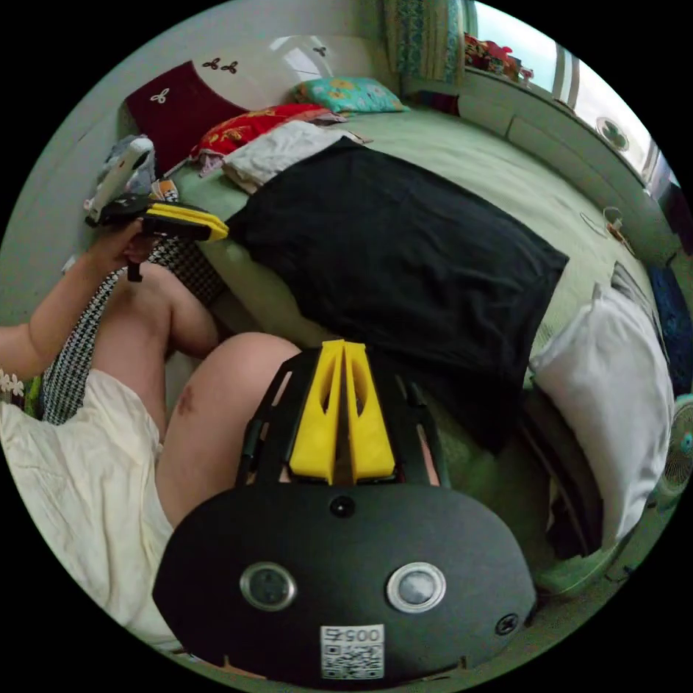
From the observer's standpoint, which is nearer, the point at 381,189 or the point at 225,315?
the point at 381,189

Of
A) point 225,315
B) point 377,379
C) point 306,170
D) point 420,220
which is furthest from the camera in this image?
point 225,315

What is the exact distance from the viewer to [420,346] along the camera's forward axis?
0.789ft

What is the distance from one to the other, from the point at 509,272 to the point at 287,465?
37.0 centimetres

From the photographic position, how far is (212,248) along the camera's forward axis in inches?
16.15

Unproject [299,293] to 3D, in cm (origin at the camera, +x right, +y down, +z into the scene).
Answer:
(-7.0, -7.9, 29.8)

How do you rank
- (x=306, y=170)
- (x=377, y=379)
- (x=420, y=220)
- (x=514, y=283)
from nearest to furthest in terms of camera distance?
(x=377, y=379) < (x=514, y=283) < (x=420, y=220) < (x=306, y=170)

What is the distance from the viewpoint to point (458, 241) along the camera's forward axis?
284mm

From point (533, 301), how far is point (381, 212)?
0.965ft

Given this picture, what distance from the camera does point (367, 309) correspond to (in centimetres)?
27.0

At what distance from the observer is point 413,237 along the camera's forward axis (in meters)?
0.30

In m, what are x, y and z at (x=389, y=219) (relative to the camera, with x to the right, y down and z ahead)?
(0.075, -0.222, 0.318)

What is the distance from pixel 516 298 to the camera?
0.24 m

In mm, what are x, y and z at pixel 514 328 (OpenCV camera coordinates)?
(234, -26, 229)

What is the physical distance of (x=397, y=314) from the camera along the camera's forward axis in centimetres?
26.0

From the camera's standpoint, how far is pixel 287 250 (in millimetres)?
322

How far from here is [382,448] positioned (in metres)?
0.06

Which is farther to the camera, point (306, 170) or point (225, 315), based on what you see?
point (225, 315)

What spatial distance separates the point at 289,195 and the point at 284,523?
0.50m

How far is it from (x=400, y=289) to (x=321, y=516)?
0.27 metres

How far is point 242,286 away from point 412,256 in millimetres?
313

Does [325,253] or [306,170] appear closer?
[325,253]

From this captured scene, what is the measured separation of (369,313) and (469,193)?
372mm
